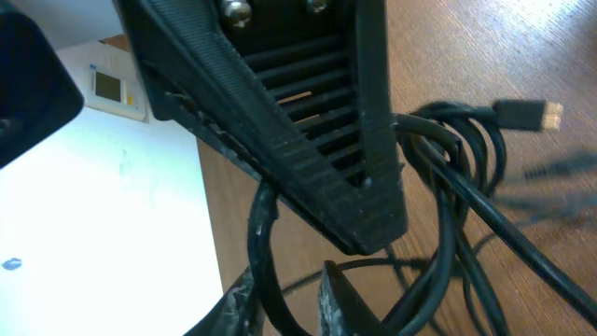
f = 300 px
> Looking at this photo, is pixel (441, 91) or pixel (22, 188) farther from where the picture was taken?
Pixel (22, 188) is further.
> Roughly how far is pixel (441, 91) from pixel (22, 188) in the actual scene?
That's roughly 0.654 metres.
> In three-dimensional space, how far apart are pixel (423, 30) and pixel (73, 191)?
About 0.634 metres, straight-line.
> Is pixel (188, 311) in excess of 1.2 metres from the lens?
No.
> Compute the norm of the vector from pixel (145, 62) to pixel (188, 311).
About 0.585 metres.
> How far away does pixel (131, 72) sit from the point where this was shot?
It's 0.773 metres away.
